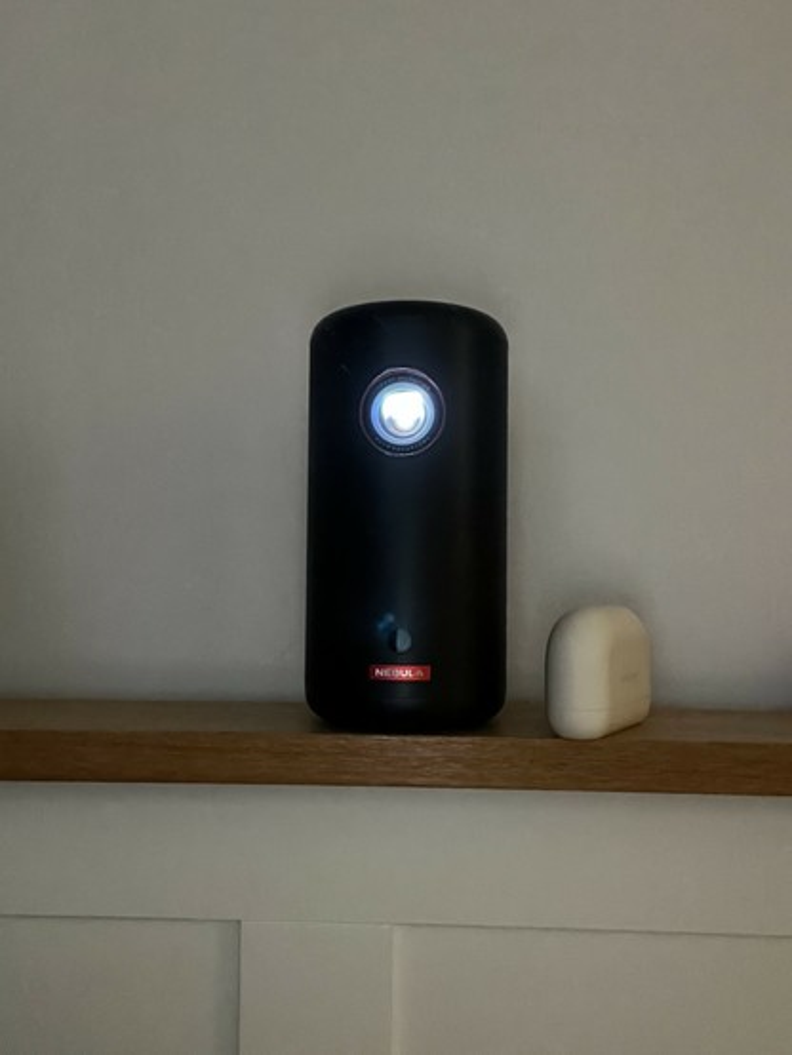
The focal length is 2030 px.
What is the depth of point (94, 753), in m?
0.777
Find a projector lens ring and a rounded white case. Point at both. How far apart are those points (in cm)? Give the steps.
Projector lens ring: at (402, 412), depth ≈ 78.7 cm
Rounded white case: at (596, 673), depth ≈ 77.9 cm
Gap in the image plane ≈ 12.5 cm
Depth gap = 78.7 − 77.9 = 0.8 cm
Straight-line distance = √(gap in the image plane² + depth gap²) = √(12.5² + 0.8²) = 12.5 cm
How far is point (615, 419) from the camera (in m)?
0.934
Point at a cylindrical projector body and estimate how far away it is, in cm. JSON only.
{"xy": [406, 518], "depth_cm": 78.1}
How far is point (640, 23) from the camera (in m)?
0.950
